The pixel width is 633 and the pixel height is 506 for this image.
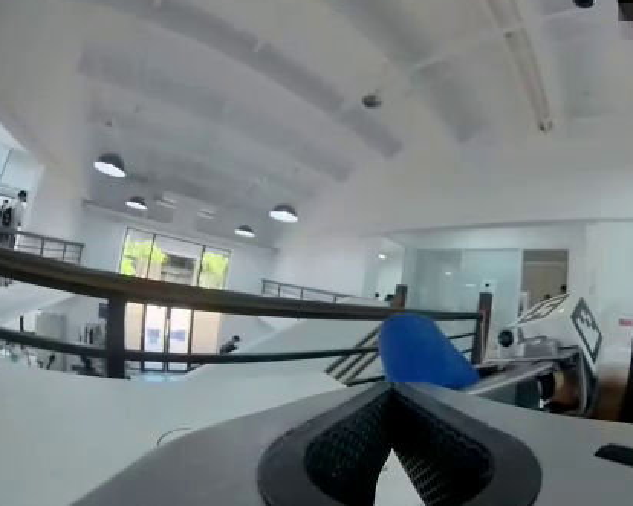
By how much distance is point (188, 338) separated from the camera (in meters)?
4.849

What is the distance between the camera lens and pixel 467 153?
2.672 m

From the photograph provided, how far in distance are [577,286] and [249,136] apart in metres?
5.928

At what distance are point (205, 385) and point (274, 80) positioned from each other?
3360mm

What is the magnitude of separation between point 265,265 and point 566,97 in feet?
21.561

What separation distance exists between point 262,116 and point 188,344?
4.634m

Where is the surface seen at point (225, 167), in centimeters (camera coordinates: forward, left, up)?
(475.9, 190.2, 173.1)

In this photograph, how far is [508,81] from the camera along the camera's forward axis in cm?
162.2

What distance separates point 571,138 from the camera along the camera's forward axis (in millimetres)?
1557

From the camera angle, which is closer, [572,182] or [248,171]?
[572,182]

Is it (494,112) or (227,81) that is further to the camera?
(227,81)

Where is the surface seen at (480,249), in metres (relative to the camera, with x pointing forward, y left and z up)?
(3.677, -3.099, 0.107)

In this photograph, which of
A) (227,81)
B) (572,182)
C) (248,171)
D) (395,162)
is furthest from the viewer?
(248,171)

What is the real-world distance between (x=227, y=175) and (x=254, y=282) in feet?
8.541

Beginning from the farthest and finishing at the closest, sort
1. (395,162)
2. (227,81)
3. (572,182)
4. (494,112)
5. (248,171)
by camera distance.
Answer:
(248,171), (395,162), (227,81), (494,112), (572,182)

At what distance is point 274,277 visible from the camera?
6.172 meters

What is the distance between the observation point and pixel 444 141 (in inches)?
118.11

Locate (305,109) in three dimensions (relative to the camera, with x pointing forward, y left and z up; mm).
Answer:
(3239, 259, 2106)

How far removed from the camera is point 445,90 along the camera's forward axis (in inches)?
84.91

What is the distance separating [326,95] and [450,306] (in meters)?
4.340

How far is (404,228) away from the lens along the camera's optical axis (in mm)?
3397

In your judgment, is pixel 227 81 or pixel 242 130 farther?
pixel 242 130

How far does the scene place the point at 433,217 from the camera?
3.013 m
